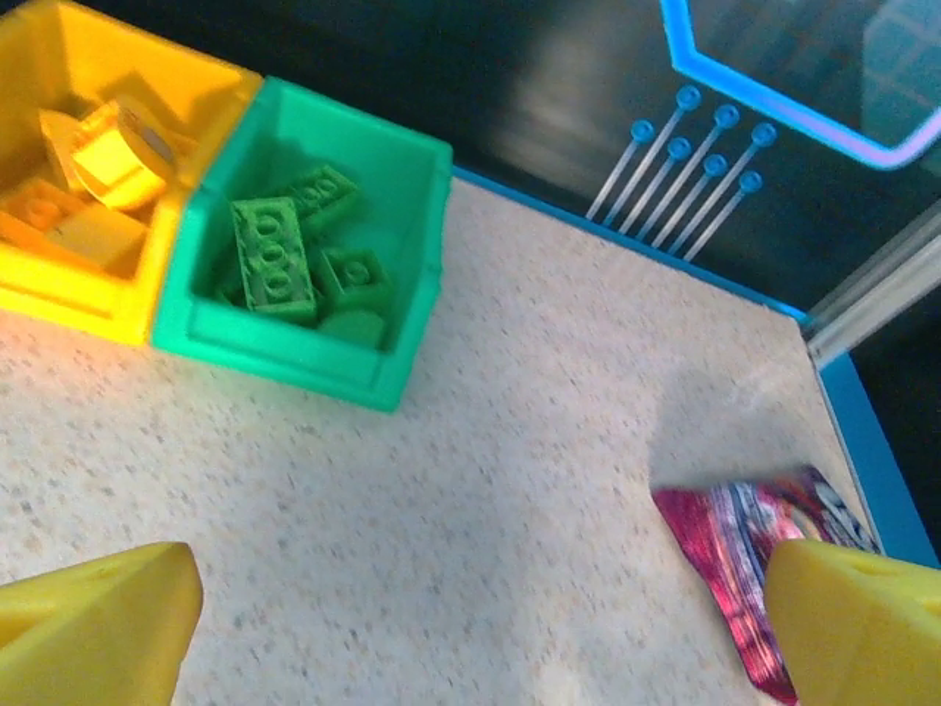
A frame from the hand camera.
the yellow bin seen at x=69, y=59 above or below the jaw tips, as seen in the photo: above
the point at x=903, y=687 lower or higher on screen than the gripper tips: lower
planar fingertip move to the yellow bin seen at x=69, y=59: left: 237 millimeters, up: 82 millimeters
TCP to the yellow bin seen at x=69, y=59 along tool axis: 305 millimeters
